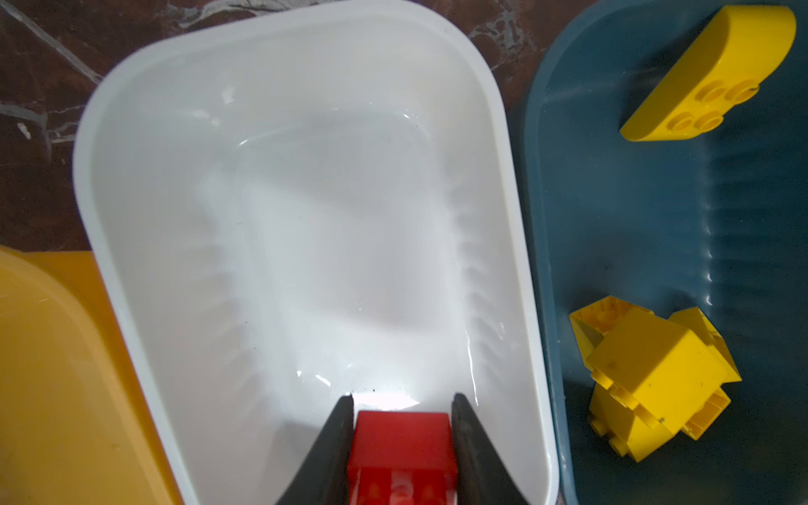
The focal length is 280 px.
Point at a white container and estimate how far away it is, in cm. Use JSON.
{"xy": [296, 186], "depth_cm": 16.7}
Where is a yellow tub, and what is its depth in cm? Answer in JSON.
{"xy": [80, 442], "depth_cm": 17.7}
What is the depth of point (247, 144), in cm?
16.0
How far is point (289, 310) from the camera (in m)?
0.177
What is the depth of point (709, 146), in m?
0.180
